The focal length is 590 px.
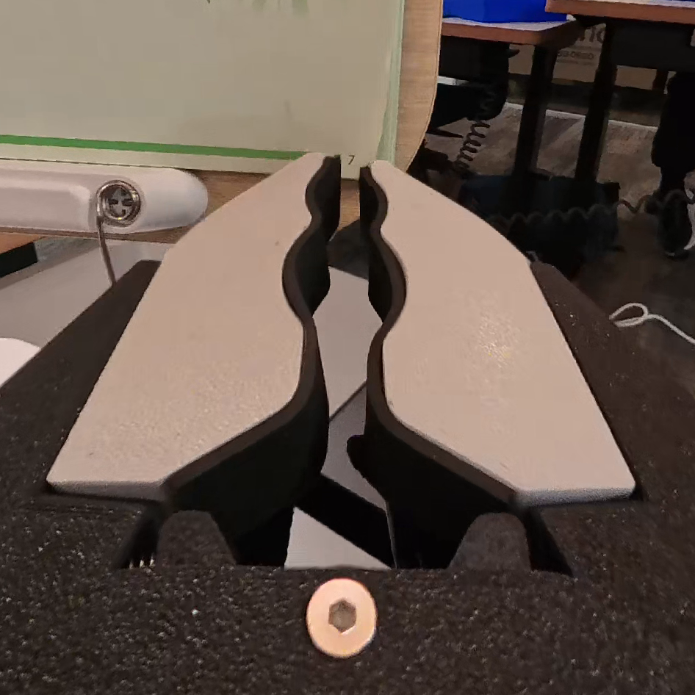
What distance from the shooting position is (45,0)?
0.435 ft

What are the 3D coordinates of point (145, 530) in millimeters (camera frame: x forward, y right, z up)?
(66, -20, -17)

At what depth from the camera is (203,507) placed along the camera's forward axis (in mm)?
70

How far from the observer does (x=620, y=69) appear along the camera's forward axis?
10.906 feet

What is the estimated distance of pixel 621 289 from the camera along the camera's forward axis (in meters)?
1.79

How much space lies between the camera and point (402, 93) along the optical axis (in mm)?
137

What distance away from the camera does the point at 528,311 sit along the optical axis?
3.41 inches

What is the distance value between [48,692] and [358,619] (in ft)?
0.08

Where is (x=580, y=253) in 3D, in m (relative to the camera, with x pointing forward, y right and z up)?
(1.847, 0.739, 0.313)

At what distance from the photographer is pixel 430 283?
0.297ft

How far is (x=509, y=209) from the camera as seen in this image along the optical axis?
6.045 ft

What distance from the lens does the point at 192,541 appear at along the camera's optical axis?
0.209 feet

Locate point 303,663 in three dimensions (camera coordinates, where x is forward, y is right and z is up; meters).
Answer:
(0.054, -0.003, -0.024)
